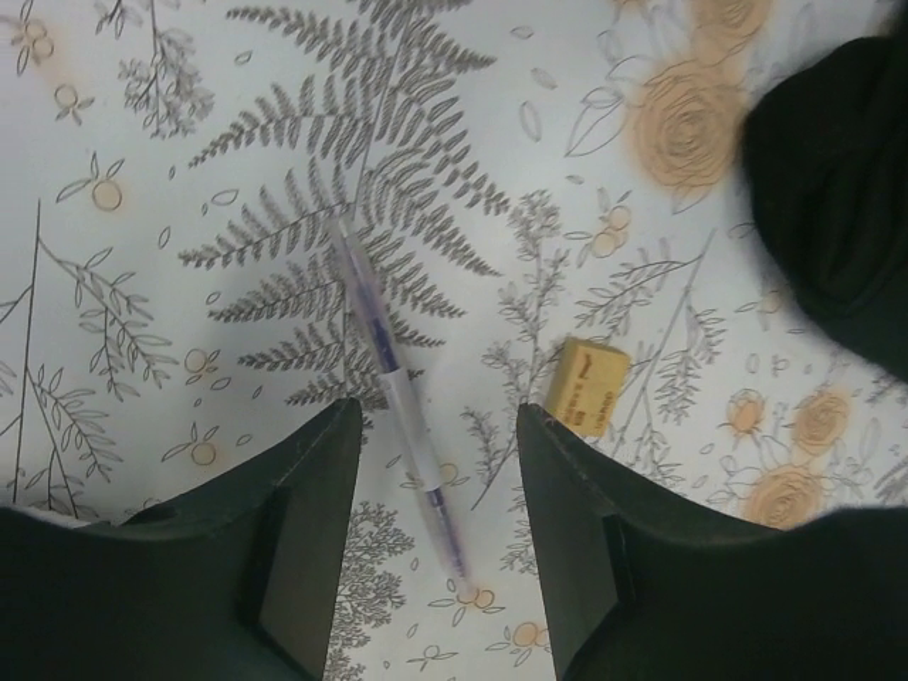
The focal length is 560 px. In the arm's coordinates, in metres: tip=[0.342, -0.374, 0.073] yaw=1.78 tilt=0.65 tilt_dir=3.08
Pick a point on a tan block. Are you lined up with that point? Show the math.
Tan block: at (589, 386)
Where the gripper would land if it went straight down: (411, 363)
Error right in the image ≈ 0.061 m
Error up in the image ≈ -0.008 m
Image right, in the arm's axes = (cos(yaw), sin(yaw)) = (cos(1.78), sin(1.78)) = (-0.208, 0.978)
Image up, in the arm's axes = (-sin(yaw), cos(yaw)) = (-0.978, -0.208)
Move = error right * image right + error up * image up = 0.061 * (-0.208, 0.978) + (-0.008) * (-0.978, -0.208) = (-0.005, 0.061) m
New position = tip + move = (0.342, -0.374) + (-0.005, 0.061) = (0.337, -0.313) m
Distance to move = sqrt((-0.005)^2 + 0.061^2) = 0.061 m
Lined up (within 0.02 m)? 0.061 >= 0.02, so no
